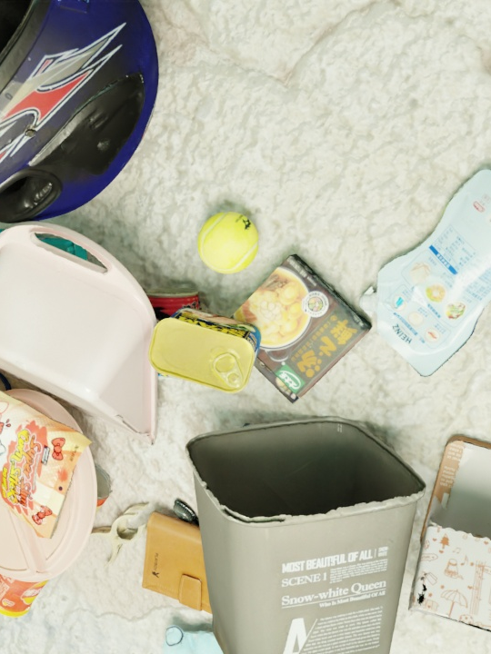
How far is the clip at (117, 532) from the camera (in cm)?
101.1
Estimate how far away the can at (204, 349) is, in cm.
83.7
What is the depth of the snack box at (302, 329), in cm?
88.2
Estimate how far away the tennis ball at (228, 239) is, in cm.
88.0
